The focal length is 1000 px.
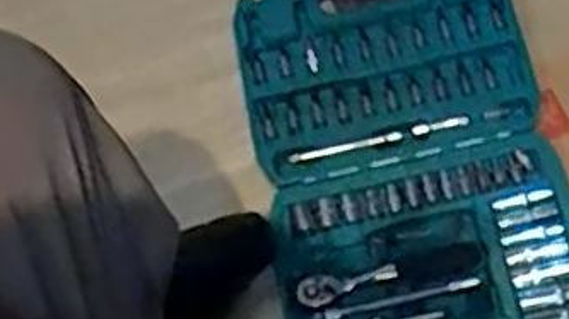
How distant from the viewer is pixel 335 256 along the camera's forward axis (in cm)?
85.3

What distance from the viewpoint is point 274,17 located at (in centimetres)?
96.5

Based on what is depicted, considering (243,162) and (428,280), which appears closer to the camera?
(428,280)

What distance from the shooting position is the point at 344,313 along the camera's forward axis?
0.820 meters

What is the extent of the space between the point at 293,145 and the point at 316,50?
0.321 ft

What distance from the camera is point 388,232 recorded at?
85.2 centimetres

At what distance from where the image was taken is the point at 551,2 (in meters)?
0.953

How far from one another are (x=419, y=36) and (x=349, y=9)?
0.076 m

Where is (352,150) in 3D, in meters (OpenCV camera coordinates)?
(0.061, -0.008, 0.886)

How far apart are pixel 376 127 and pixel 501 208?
5.35 inches

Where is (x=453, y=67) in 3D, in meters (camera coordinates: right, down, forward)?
(0.155, -0.085, 0.911)

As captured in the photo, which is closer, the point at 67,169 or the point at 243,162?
the point at 67,169

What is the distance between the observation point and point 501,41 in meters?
0.915

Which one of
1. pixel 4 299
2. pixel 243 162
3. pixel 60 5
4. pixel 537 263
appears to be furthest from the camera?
pixel 60 5

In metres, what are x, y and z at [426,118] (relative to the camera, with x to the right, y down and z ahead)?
(0.126, -0.037, 0.888)

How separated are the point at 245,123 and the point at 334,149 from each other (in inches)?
3.51

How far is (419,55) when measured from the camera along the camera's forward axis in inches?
36.13

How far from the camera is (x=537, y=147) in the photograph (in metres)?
0.856

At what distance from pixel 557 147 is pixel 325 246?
0.231 m

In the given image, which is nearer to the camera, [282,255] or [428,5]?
[282,255]

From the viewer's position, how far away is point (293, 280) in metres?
0.853

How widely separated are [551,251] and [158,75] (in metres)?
0.409

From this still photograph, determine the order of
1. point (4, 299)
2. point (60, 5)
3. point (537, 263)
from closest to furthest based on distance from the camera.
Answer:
point (4, 299), point (537, 263), point (60, 5)
